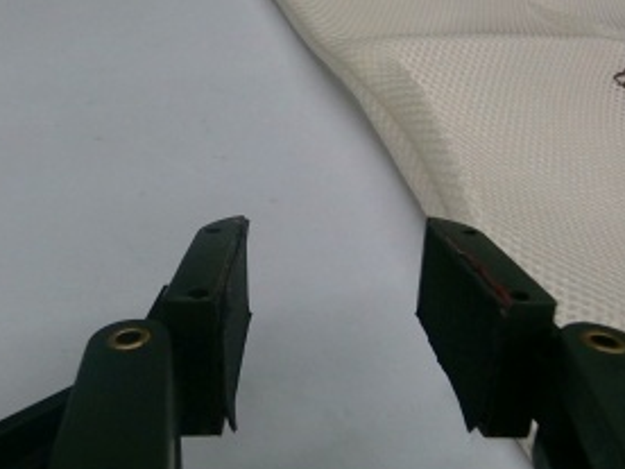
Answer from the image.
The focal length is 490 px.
### Check whether point (460,293) lies at a greater depth than point (284,363). (yes/no)
No.

### Check whether point (259,431) lies at a greater depth than point (567,277). (yes/no)
No.

### Check whether point (304,320) lies at a greater depth than point (143,350). (yes/no)
Yes.

### Could you estimate how far point (601,87) is from the camera in m? Just the number.
0.279

### Measure how far point (304,320) and point (259,431) are from each other. I need it in m. Just the number.
0.041

### Report the point-to-point distance between point (460,293) and point (143,350). I need it in m. Just the number.
0.053

